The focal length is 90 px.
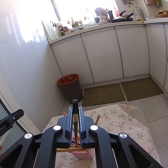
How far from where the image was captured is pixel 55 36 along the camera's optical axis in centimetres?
117.7

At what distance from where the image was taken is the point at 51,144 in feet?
0.182

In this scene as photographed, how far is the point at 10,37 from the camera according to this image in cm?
48.0

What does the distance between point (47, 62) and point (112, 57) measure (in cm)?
76.1

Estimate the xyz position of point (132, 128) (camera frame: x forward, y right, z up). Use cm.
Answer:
(38.0, 24.8, -21.7)

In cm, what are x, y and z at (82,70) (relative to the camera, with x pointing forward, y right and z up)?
(119.3, -1.4, 18.0)

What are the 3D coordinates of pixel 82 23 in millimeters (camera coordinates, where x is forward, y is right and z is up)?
(1403, -10, 1076)

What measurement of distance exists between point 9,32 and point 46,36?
1.901 feet

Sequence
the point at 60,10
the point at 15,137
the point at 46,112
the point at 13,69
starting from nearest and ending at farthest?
the point at 15,137, the point at 13,69, the point at 46,112, the point at 60,10

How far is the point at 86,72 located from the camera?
1.210m

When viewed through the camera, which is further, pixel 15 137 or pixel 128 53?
pixel 128 53

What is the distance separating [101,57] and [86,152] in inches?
39.68

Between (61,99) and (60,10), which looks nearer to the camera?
(61,99)

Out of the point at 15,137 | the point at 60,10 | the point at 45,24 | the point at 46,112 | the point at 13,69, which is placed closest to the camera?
the point at 15,137

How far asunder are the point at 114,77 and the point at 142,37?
2.162ft

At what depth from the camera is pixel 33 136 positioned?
6.1cm

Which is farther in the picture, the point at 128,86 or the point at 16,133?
the point at 128,86

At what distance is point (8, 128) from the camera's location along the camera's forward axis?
0.111 meters

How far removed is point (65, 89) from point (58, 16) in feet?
4.755

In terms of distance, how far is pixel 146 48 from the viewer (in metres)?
0.916

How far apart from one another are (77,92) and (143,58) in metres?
0.947

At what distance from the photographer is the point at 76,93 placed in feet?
3.548

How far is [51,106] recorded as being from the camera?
90.9 centimetres
